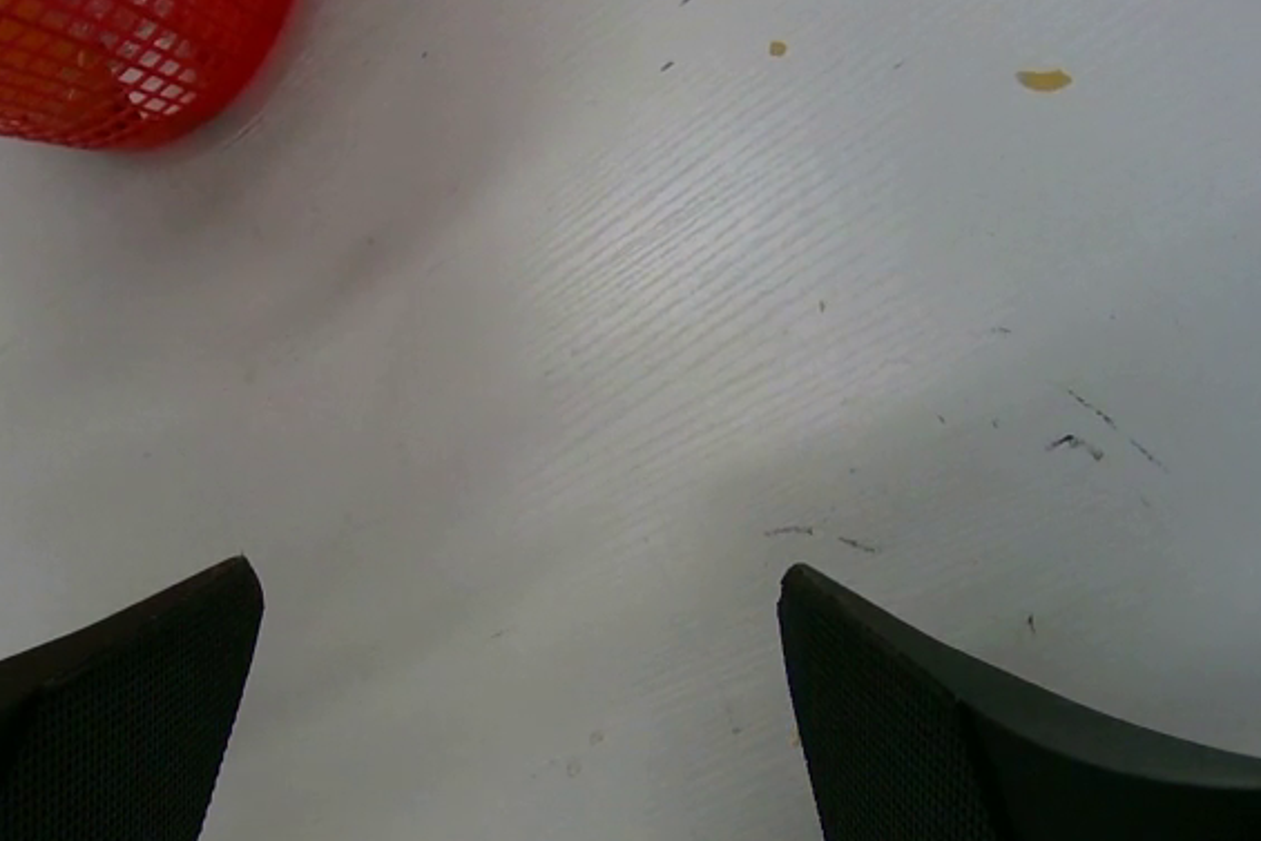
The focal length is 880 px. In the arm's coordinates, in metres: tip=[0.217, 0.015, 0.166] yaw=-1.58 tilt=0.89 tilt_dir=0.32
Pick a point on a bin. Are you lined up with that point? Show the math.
Bin: pixel (50, 36)
Going straight down, the gripper lands at: (707, 508)
Gap right in the picture ≈ -0.203 m
Gap up in the picture ≈ 0.154 m
Picture right, in the arm's axes = (cos(yaw), sin(yaw)) = (cos(-1.58), sin(-1.58)) = (-0.009, -1.000)
Picture up, in the arm's axes = (-sin(yaw), cos(yaw)) = (1.000, -0.009)
Move = gap right * picture right + gap up * picture up = -0.203 * (-0.009, -1.000) + 0.154 * (1.000, -0.009) = (0.156, 0.202) m
Goal = tip + move = (0.217, 0.015) + (0.156, 0.202) = (0.373, 0.217) m
Length of the move = sqrt(0.156^2 + 0.202^2) = 0.255 m
Lined up (within 0.02 m)? 0.255 >= 0.02, so no
